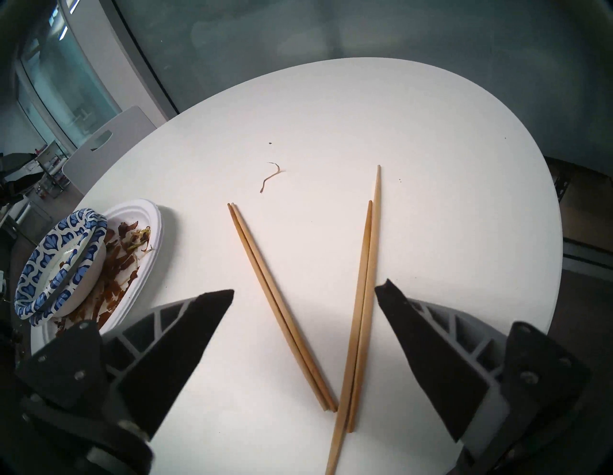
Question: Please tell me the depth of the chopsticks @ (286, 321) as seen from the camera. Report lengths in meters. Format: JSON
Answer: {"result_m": 0.177}

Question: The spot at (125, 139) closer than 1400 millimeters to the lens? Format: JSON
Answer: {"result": true}

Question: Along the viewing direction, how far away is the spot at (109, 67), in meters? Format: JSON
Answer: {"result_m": 0.968}

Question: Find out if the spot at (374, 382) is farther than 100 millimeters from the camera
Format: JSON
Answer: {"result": true}

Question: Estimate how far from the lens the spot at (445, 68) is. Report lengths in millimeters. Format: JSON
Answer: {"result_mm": 520}

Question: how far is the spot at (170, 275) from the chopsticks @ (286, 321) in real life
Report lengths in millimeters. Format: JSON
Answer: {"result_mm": 153}

